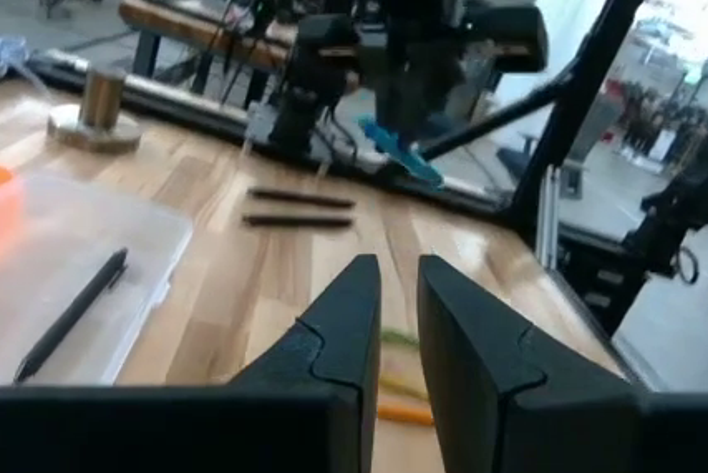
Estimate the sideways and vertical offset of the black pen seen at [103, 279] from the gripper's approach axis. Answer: 18.5 centimetres left / 12.9 centimetres down.
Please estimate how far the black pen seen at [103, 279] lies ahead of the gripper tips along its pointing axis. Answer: 23.1 centimetres.
